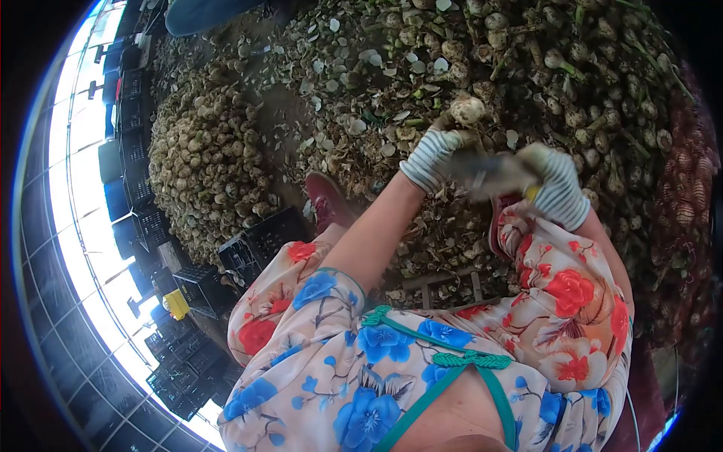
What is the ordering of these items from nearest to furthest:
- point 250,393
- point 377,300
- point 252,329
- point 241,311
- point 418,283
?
point 250,393
point 252,329
point 241,311
point 418,283
point 377,300

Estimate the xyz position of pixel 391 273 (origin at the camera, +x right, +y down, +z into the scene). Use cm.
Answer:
(4.2, 13.9, 70.4)

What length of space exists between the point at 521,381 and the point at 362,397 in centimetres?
13.3

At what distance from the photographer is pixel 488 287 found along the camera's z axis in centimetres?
58.5

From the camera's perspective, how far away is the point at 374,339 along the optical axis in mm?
205

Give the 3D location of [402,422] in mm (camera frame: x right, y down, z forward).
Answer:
(19, 148, 129)

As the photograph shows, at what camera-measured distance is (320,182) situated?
1.884ft

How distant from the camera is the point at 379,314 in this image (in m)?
0.238

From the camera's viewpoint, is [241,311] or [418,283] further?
[418,283]

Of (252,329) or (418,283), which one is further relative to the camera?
(418,283)

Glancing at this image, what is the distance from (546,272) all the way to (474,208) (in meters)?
0.352

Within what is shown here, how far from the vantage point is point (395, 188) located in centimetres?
31.2

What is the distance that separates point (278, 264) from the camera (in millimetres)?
438

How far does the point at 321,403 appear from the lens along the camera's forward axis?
0.130 m

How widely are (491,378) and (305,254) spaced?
0.406 meters

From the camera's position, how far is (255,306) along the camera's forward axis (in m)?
0.319

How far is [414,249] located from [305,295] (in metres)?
0.393

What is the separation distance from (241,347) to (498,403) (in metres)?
0.331

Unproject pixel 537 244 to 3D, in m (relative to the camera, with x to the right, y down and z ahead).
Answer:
(0.214, 0.022, 0.256)

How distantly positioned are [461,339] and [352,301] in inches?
5.20

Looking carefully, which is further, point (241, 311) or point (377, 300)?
point (377, 300)

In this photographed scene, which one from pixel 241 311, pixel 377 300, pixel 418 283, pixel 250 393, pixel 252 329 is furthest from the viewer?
pixel 377 300

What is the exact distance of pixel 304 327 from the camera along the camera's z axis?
0.703 feet
